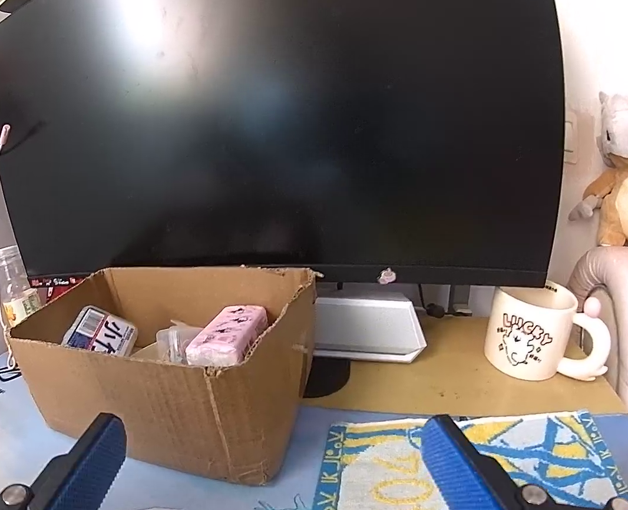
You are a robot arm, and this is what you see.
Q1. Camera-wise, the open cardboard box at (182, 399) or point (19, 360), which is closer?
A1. open cardboard box at (182, 399)

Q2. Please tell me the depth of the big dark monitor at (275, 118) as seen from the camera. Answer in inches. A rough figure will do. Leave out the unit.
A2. 11

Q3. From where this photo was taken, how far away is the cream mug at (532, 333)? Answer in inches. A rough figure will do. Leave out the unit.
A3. 12

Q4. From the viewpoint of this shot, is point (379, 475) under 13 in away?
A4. Yes

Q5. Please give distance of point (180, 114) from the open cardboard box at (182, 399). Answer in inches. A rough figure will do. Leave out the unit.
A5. 9

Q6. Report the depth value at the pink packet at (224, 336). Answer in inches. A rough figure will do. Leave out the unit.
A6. 10

